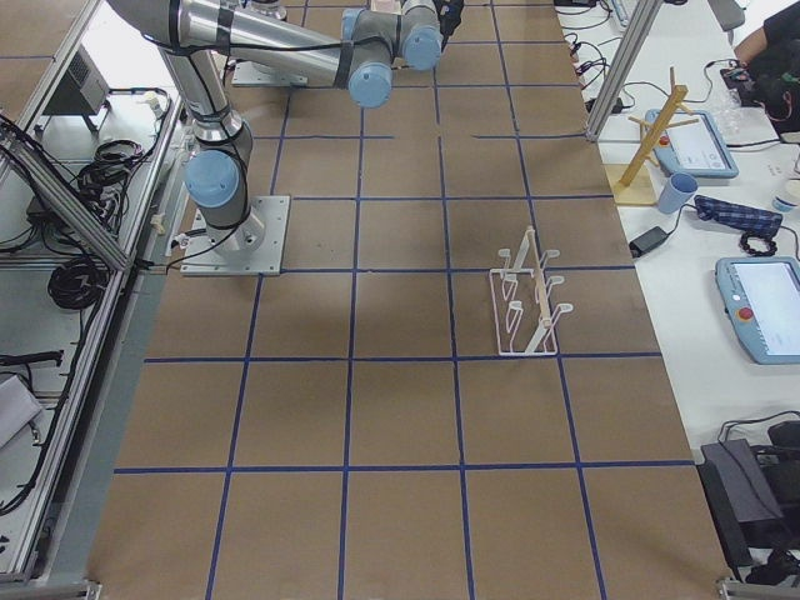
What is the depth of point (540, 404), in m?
1.007
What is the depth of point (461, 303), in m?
1.131
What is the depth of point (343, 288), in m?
1.151
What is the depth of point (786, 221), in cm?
133.3
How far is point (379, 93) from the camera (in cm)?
81.2
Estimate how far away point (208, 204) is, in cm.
104.6
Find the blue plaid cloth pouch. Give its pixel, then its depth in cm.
(728, 215), 130.8 cm
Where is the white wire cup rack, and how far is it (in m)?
(525, 316), 1.111 m
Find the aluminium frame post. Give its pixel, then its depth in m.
(640, 24), 1.103 m
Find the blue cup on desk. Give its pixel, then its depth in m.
(680, 186), 1.305 m
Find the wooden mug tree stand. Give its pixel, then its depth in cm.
(634, 186), 139.4 cm
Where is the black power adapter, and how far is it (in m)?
(658, 235), 1.298 m
